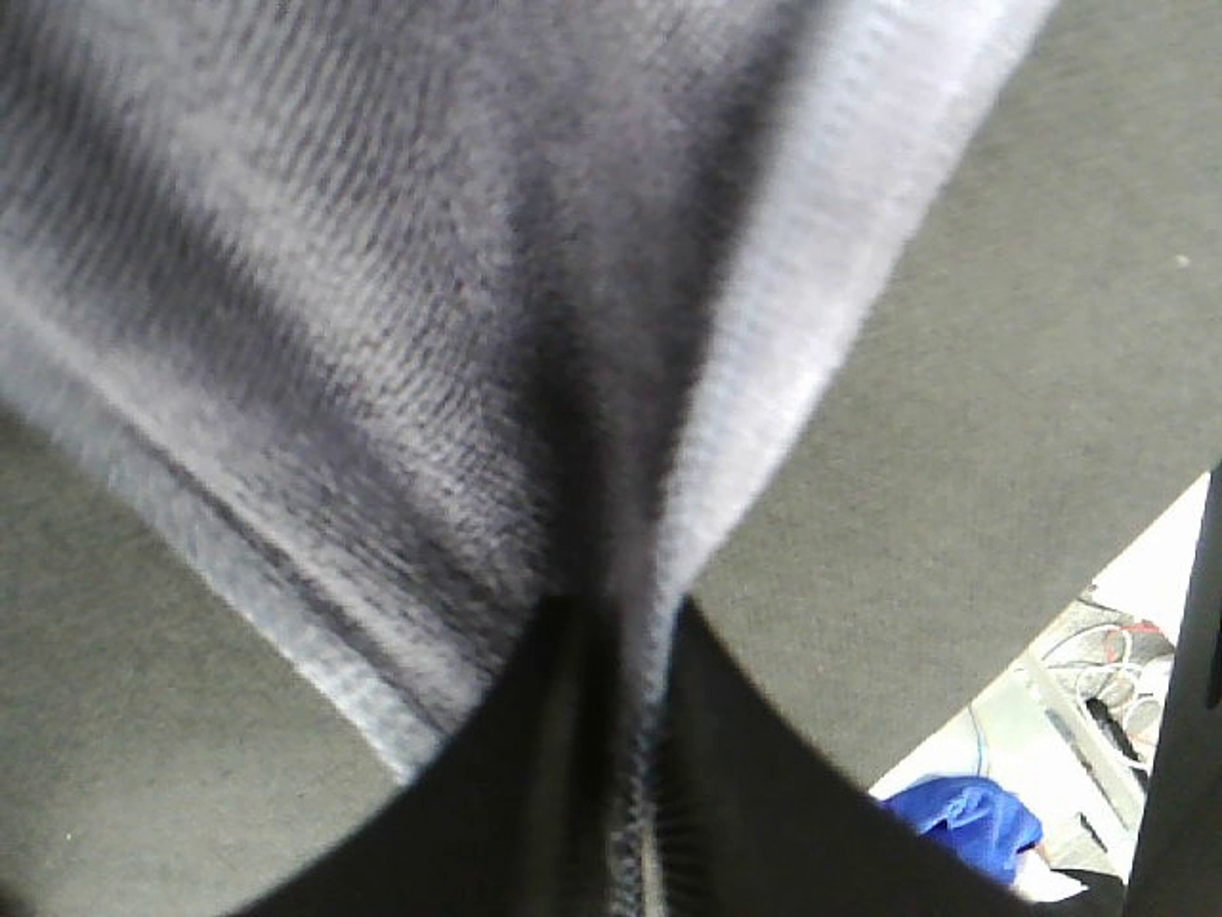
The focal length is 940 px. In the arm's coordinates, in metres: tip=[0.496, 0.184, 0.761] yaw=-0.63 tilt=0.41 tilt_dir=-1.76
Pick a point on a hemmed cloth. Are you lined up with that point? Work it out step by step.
Hemmed cloth: at (478, 287)
Spot straight below the gripper: (606, 664)
Offset right in the image ≈ -0.011 m
Offset up in the image ≈ 0.043 m
Image right, in the arm's axes = (cos(yaw), sin(yaw)) = (cos(-0.63), sin(-0.63)) = (0.808, -0.589)
Image up, in the arm's axes = (-sin(yaw), cos(yaw)) = (0.589, 0.808)
Move = offset right × image right + offset up × image up = -0.011 × (0.808, -0.589) + 0.043 × (0.589, 0.808) = (0.016, 0.041) m
New position = tip + move = (0.496, 0.184) + (0.016, 0.041) = (0.512, 0.225) m
Length of the move = √(0.016² + 0.041²) = 0.044 m
Lined up (within 0.02 m)? 0.044 ≥ 0.02, so no
